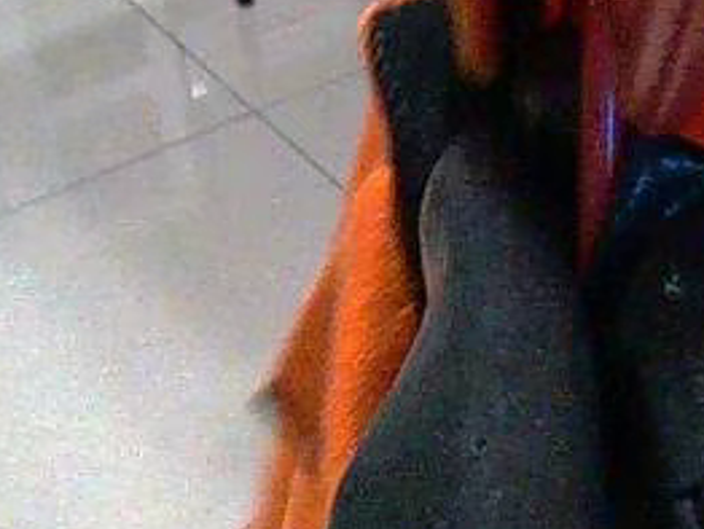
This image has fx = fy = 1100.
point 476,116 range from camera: 9.0 cm
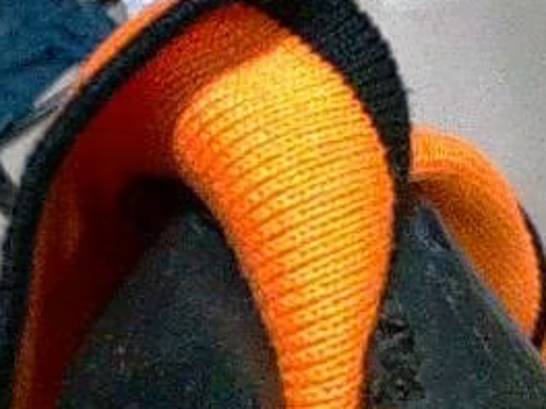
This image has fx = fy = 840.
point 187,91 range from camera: 6.9 cm
